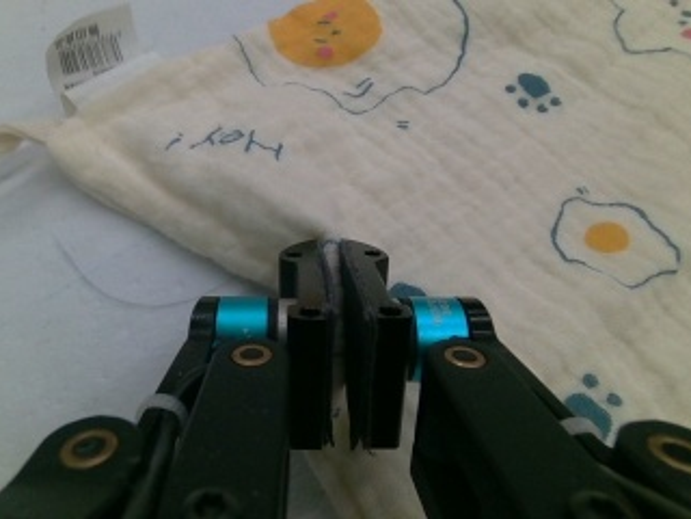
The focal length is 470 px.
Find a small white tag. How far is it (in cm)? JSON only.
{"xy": [93, 46], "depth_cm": 12.7}
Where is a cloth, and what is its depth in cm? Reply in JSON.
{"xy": [497, 137], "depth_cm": 13.8}
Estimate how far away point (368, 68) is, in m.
0.15
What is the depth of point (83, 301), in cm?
11.6
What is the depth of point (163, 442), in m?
0.06
